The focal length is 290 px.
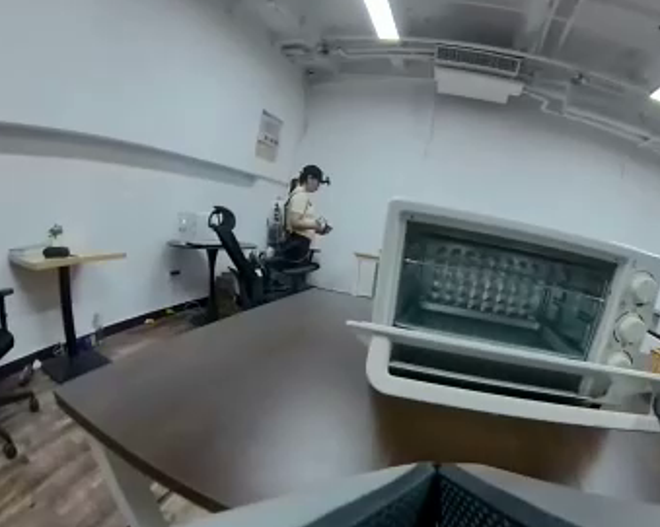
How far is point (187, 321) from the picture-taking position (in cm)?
280.8

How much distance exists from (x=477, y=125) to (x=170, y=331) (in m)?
4.062

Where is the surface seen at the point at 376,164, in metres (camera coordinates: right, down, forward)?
(0.567, -1.328, 3.922)

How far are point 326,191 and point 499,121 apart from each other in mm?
2464

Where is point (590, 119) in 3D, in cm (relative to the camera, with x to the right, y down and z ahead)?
(282.7, -191.2, 248.8)

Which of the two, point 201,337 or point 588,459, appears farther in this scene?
point 201,337

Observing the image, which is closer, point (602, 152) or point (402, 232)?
point (402, 232)

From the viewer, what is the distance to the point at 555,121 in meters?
2.982

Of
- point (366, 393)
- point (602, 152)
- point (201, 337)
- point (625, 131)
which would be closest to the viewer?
point (366, 393)

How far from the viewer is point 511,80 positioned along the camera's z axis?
264.7 cm

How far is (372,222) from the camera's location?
13.022 ft

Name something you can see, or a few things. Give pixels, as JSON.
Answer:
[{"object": "person", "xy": [306, 205]}, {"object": "small standing desk", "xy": [67, 261]}]

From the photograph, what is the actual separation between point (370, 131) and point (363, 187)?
2.542ft

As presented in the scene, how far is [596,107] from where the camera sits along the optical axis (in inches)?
100.85

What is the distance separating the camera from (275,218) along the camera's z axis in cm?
414.7

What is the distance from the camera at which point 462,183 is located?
350.0 cm

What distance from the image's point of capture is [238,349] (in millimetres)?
518

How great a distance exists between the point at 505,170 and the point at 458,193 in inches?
26.83
